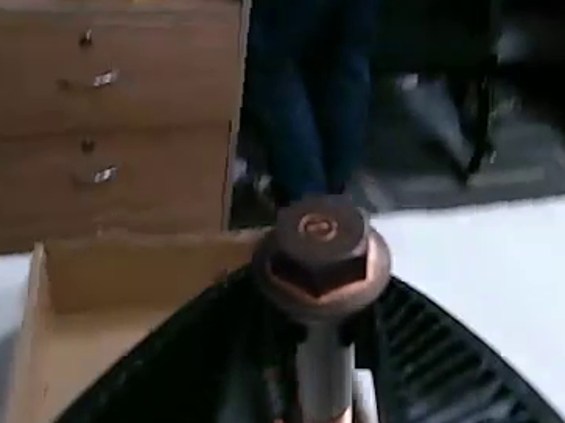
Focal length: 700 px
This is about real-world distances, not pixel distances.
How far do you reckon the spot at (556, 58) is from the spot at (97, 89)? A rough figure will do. About 6 feet, straight-line.
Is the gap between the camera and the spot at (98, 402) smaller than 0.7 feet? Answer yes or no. yes
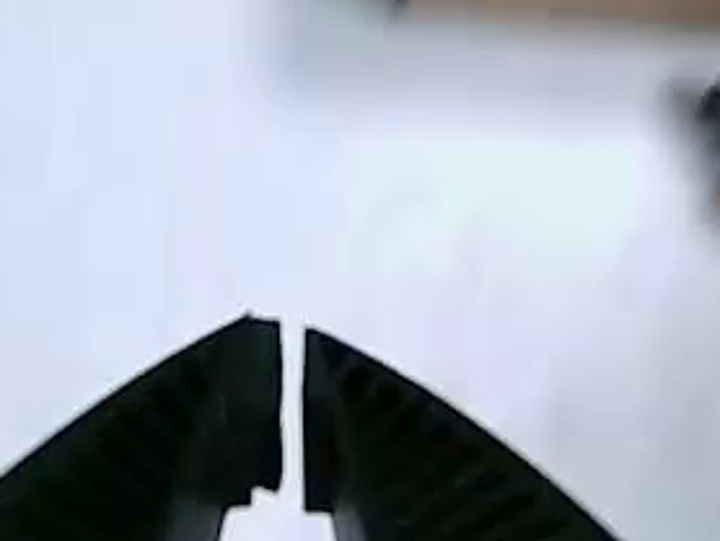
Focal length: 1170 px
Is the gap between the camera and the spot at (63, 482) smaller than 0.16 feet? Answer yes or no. no
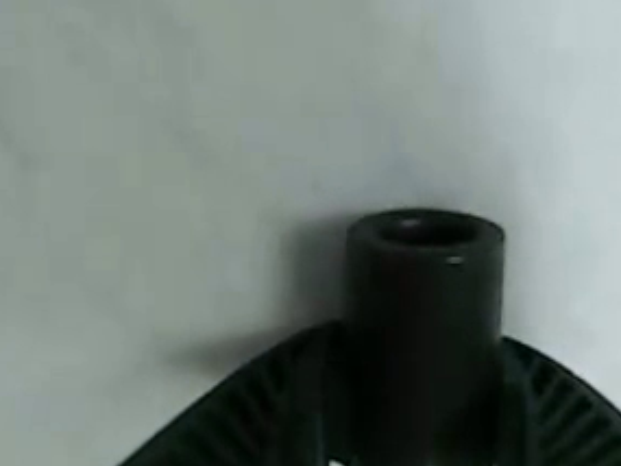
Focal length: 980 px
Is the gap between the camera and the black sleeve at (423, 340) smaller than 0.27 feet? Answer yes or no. no
